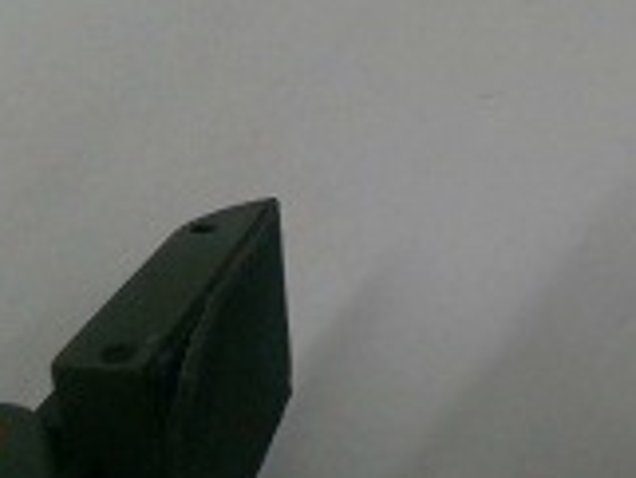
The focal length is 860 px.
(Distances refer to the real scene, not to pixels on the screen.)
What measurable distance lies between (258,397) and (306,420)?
0.03 meters

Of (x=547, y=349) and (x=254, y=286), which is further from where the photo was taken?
(x=547, y=349)

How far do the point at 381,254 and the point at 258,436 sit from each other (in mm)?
47

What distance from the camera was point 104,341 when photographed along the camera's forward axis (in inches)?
2.86

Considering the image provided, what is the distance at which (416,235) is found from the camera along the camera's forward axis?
0.13 meters

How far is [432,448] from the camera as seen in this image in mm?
118

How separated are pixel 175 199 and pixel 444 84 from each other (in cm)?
4.7

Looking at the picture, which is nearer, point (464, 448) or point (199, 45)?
point (464, 448)

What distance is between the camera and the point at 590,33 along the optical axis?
0.15 m

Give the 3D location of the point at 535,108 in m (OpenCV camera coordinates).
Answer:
(0.036, -0.022, 0.140)

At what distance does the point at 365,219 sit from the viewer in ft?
0.44

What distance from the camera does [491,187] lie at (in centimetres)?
13.4

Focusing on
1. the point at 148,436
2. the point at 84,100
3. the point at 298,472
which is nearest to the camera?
the point at 148,436

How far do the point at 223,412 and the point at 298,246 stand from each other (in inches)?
2.10

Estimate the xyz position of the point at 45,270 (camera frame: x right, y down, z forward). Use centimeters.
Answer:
(-3.8, 0.5, 13.1)

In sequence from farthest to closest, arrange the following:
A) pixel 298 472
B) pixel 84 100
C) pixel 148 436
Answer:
1. pixel 84 100
2. pixel 298 472
3. pixel 148 436

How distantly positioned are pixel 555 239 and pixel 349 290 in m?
0.03

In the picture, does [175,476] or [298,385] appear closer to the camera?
[175,476]

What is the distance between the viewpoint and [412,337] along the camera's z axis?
0.12 m

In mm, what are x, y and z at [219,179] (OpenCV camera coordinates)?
(-14, -9, 136)

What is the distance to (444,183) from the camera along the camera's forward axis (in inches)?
5.30

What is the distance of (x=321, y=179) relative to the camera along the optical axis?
13.6cm

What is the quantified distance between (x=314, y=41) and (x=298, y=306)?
4.7 cm
